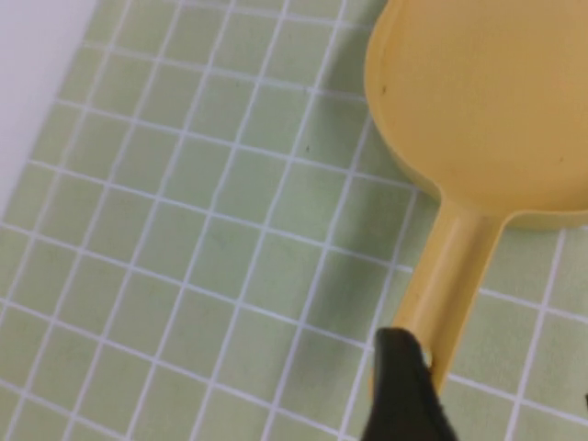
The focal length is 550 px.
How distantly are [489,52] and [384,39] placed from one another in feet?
0.202

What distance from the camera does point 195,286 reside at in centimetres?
34.5

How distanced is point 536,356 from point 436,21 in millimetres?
204

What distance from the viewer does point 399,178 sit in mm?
329

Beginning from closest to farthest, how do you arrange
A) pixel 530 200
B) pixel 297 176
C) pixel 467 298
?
pixel 467 298 < pixel 530 200 < pixel 297 176

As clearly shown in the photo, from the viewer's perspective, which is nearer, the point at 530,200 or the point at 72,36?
the point at 530,200

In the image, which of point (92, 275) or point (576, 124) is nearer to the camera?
point (576, 124)

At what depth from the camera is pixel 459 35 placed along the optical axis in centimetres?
33.7

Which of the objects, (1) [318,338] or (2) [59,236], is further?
(2) [59,236]

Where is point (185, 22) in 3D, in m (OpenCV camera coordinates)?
(-0.075, -0.147, 0.399)

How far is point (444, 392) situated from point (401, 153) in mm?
129

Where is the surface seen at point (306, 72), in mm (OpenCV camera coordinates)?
(11, -103, 364)

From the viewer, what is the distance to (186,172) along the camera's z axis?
1.207 feet

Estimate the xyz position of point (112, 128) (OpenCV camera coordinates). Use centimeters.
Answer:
(-12.5, -7.0, 39.1)

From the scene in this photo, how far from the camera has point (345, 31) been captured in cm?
36.3

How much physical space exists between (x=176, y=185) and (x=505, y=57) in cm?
21.6

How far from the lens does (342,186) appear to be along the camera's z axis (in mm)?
338

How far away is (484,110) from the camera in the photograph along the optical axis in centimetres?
31.9

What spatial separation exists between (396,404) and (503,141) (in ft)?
0.865

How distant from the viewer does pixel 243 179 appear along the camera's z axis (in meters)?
0.356

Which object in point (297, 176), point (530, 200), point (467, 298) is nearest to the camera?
point (467, 298)

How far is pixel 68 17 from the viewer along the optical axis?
379 mm

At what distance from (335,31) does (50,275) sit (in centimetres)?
24.8
